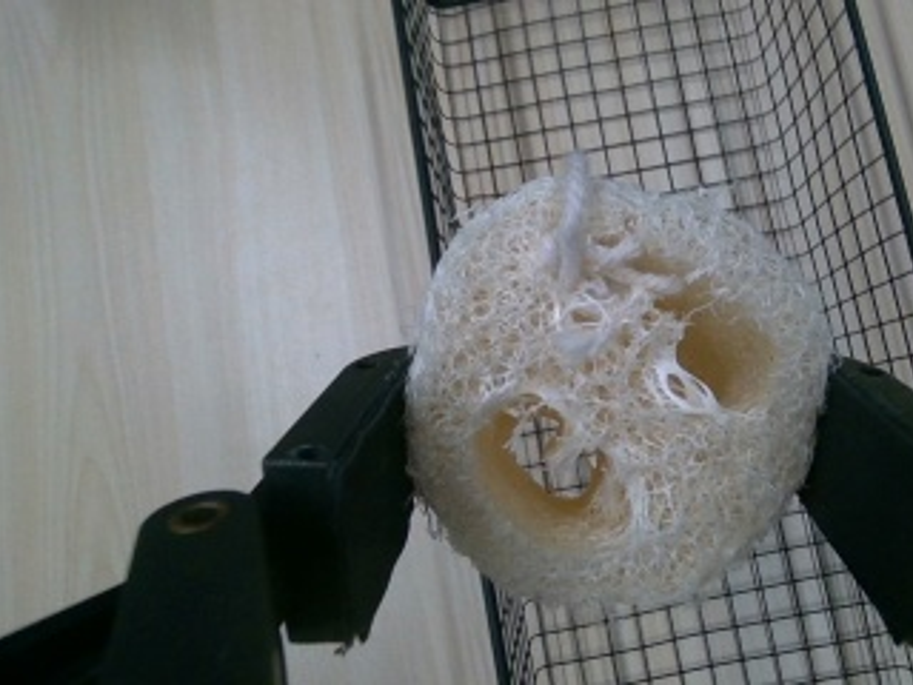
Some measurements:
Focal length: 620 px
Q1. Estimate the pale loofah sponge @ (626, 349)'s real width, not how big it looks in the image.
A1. Somewhere near 1.9 inches.

